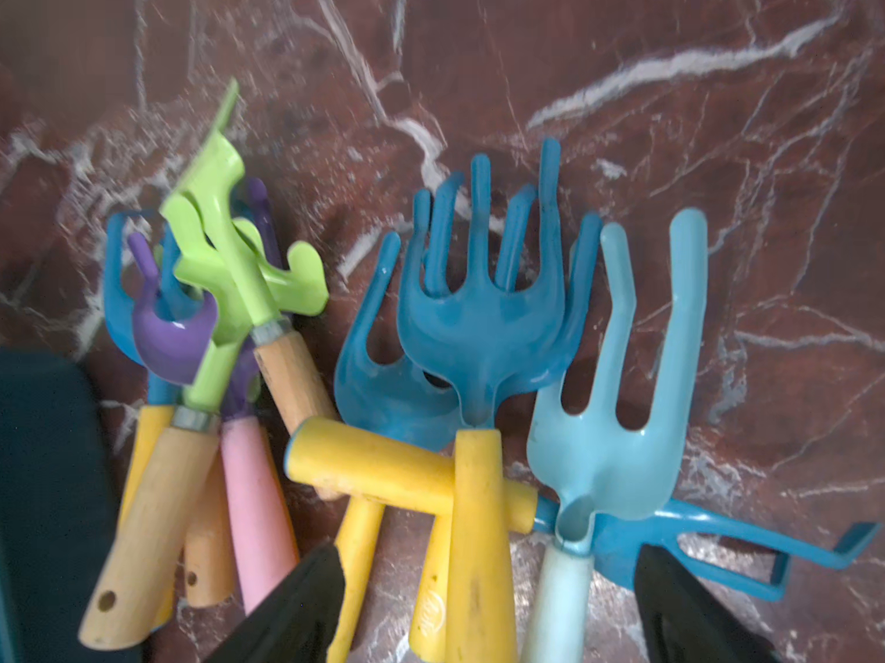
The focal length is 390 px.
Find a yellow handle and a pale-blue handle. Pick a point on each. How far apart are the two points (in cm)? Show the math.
Yellow handle: at (475, 543), depth ≈ 13.2 cm
Pale-blue handle: at (559, 602), depth ≈ 13.8 cm
Difference in the image plane ≈ 3.7 cm
Depth difference = 13.8 − 13.2 = 0.6 cm
Distance = √(difference in the image plane² + depth difference²) = √(3.7² + 0.6²) = 3.7 cm
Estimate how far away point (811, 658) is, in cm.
16.6
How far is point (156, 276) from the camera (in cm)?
21.5
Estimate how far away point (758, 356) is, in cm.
17.0
